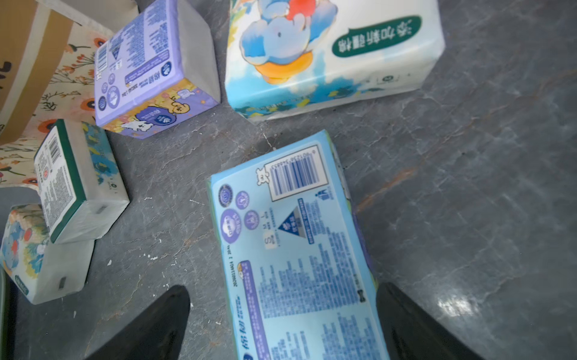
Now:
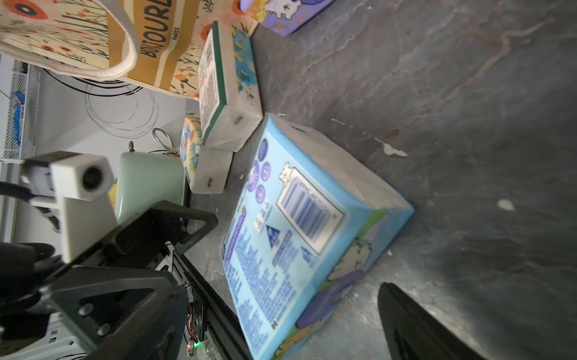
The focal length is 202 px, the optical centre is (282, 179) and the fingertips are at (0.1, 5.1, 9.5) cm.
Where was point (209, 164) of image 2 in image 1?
[60, 260]
